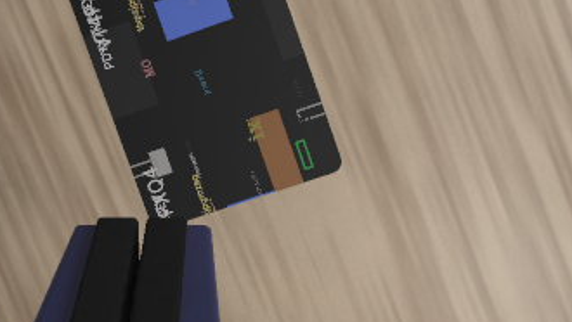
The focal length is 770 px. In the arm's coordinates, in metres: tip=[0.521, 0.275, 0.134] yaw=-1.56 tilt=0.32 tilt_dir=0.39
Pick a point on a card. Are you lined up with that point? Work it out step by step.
Card: at (195, 44)
Spot straight below the gripper: (229, 137)
Error right in the picture ≈ -0.010 m
Error up in the picture ≈ 0.024 m
Picture right, in the arm's axes = (cos(yaw), sin(yaw)) = (cos(-1.56), sin(-1.56)) = (0.011, -1.000)
Picture up, in the arm's axes = (-sin(yaw), cos(yaw)) = (1.000, 0.011)
Move = error right × picture right + error up × picture up = -0.010 × (0.011, -1.000) + 0.024 × (1.000, 0.011) = (0.024, 0.010) m
Goal = tip + move = (0.521, 0.275) + (0.024, 0.010) = (0.545, 0.285) m
Distance to move = √(0.024² + 0.010²) = 0.026 m
Lined up (within 0.02 m)? 0.026 ≥ 0.02, so no
